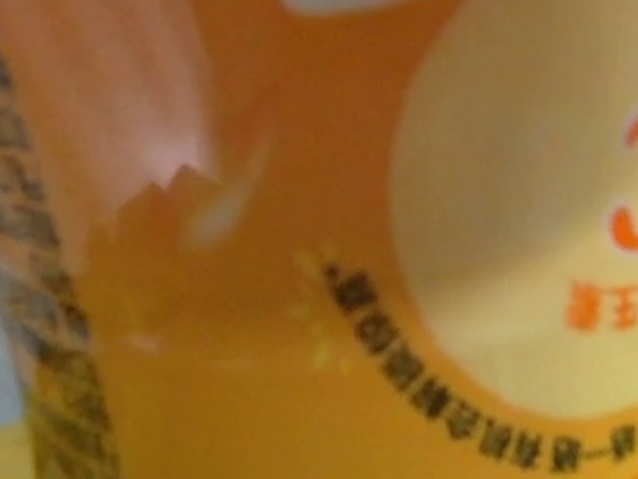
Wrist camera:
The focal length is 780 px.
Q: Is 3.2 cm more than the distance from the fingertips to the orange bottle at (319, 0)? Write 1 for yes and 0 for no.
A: 0
